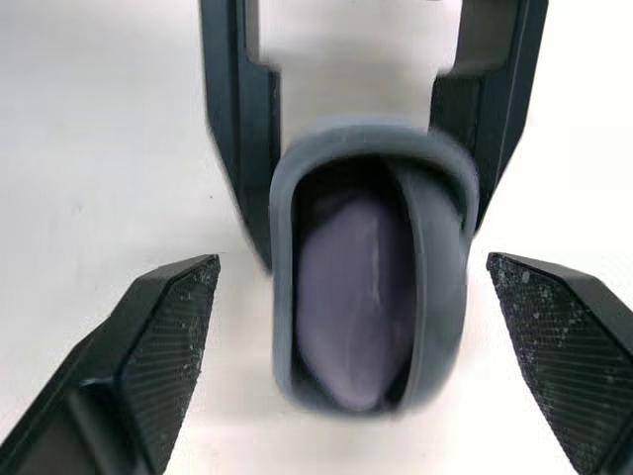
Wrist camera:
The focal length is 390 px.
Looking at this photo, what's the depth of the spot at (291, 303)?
79mm
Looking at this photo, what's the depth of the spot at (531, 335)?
83mm
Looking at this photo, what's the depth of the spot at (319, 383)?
88mm
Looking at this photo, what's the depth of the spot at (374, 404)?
79mm
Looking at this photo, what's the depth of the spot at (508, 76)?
87mm
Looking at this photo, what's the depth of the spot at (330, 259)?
72mm
